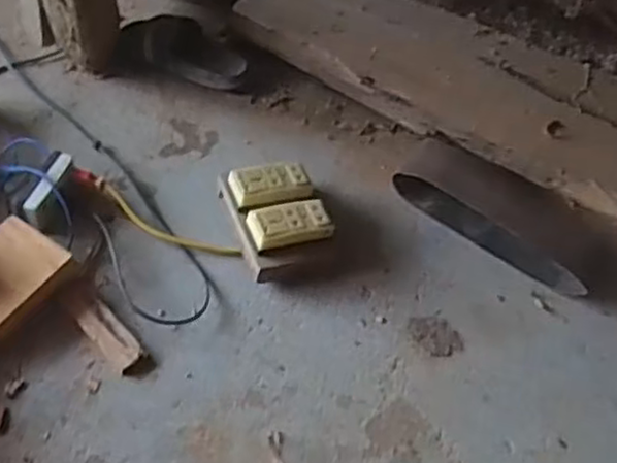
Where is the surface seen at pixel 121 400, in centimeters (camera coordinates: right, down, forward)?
(-20.4, 18.3, 80.2)

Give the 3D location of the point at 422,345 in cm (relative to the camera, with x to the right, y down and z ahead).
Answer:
(13.6, 13.6, 89.9)

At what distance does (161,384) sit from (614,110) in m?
0.786

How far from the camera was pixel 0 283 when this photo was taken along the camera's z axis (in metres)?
0.817

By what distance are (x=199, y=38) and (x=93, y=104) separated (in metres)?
0.200

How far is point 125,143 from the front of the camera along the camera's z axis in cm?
103.7

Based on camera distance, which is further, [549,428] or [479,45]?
[479,45]

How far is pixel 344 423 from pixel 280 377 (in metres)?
0.086

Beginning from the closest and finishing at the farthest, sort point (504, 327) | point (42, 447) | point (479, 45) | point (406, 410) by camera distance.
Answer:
point (42, 447) < point (406, 410) < point (504, 327) < point (479, 45)

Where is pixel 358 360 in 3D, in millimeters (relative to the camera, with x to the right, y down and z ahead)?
(57, 150, 872)

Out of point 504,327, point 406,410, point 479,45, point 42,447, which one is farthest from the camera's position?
point 479,45

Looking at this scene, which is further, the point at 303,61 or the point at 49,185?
the point at 303,61

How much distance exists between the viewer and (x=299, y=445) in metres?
0.800

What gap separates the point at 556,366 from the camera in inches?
36.03

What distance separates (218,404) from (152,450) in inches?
3.32

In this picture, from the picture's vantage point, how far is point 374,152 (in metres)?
1.099

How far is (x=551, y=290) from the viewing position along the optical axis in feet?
3.197

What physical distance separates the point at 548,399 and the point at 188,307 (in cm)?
43.6

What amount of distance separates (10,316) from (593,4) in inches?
39.77

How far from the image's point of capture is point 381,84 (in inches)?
43.52

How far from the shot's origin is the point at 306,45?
112.9 centimetres

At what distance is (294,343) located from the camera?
87.4 centimetres

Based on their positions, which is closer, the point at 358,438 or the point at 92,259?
the point at 358,438
